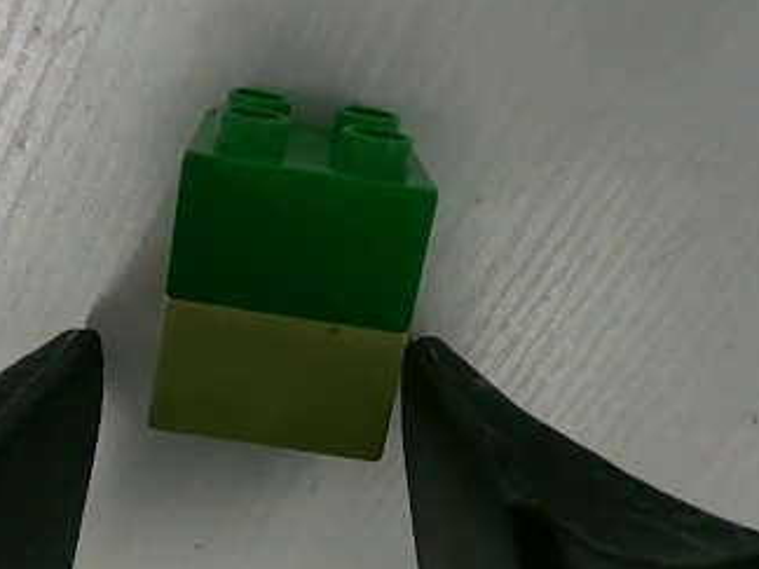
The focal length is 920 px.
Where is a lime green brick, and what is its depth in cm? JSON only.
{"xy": [244, 375], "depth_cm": 11.8}
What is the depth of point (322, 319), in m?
0.116
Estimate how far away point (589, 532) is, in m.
0.070
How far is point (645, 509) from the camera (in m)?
0.078
